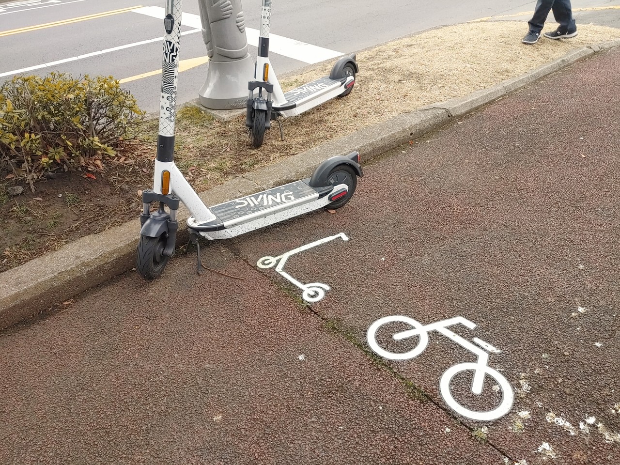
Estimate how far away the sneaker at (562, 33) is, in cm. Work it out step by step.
Edge pixels: (544, 35), (577, 32)
Real span parallel to the image plane ≈ 31.2 cm
Span in pixels = √((577 − 544)² + (35 − 32)²) = 33 px
Focal length ≈ 470 px
Depth = focal length × real span ÷ span in pixels = 470 × 31.2 ÷ 33 = 444.4 cm
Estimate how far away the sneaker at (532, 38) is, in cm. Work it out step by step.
Edge pixels: (523, 37), (540, 37)
Real span parallel to the image plane ≈ 15.3 cm
Span in pixels = 540 − 523 = 17 px
Depth = focal length × real span ÷ span in pixels = 470 × 15.3 ÷ 17 = 423.0 cm
